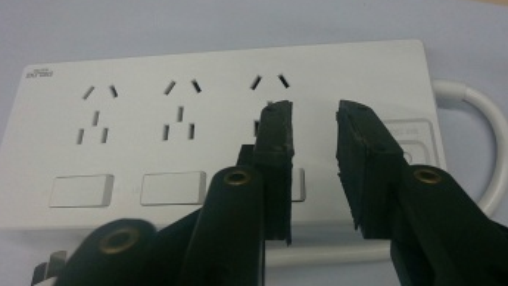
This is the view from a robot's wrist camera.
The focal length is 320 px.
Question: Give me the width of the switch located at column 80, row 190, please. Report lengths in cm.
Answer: ~1.4 cm

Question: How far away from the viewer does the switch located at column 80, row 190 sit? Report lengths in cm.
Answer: ~14.6 cm

